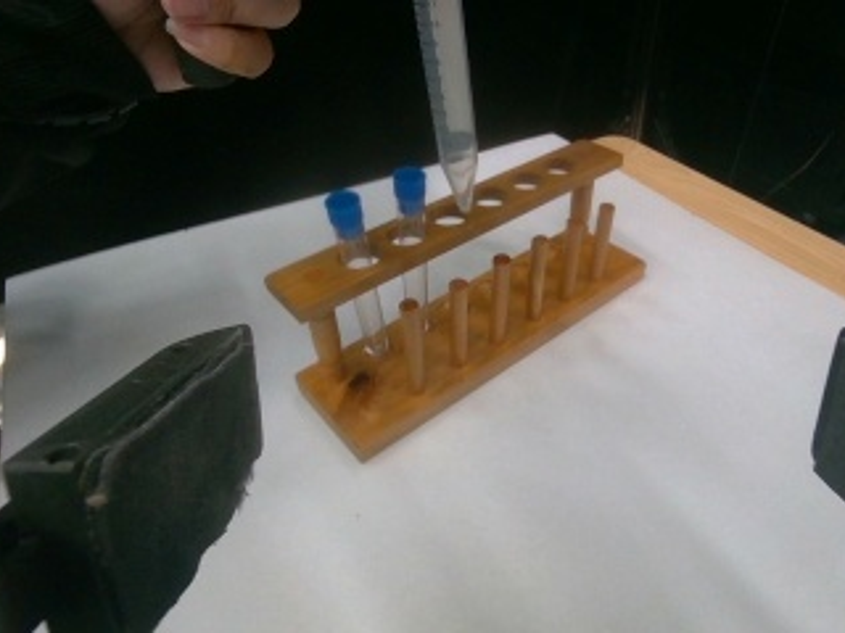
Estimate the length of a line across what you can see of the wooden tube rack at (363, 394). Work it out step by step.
Physical size ≈ 20.5 cm
Opposite edges: (299, 373), (608, 242)
Size in pixels = √((608 - 299)² + (373 - 242)²) = 336 px
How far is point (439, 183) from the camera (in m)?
0.529
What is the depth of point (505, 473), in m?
0.290
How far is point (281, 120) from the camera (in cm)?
102.9
